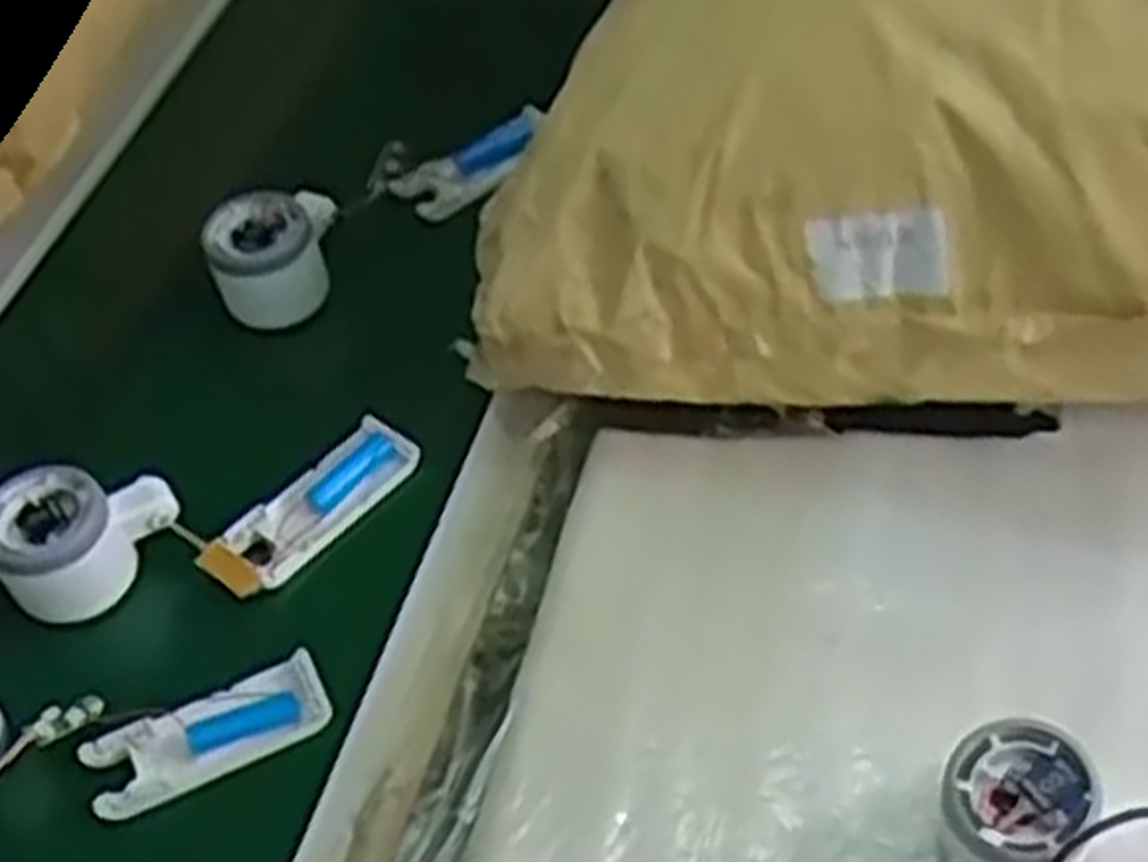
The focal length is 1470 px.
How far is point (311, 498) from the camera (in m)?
0.720
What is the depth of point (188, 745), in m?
0.646
